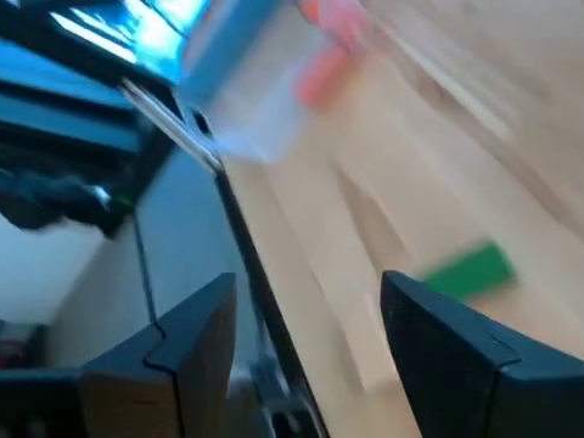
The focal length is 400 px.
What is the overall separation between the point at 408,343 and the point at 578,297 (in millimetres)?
185

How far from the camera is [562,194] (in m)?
0.236

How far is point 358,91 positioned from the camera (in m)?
0.366

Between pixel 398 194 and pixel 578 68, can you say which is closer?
pixel 578 68

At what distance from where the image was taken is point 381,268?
30.7 cm

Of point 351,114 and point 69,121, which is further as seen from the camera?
point 69,121

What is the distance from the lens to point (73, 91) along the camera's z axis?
9.169 feet

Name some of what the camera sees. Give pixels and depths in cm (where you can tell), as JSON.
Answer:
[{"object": "green block", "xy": [467, 270], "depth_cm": 25.0}, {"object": "clear tray", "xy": [243, 99]}]

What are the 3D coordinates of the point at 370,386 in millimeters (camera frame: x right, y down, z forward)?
(55, 117, 277)

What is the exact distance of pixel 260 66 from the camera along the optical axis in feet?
1.583

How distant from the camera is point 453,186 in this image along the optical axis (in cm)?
28.3

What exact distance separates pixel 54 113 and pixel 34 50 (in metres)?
2.682

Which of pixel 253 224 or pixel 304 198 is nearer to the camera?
pixel 304 198

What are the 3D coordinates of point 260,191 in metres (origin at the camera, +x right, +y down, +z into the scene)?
(-0.034, -0.030, 0.427)

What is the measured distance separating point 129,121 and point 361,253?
305.4cm

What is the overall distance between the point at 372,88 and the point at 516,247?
0.604 feet

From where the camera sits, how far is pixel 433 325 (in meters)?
0.079

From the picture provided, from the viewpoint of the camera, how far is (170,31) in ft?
1.671
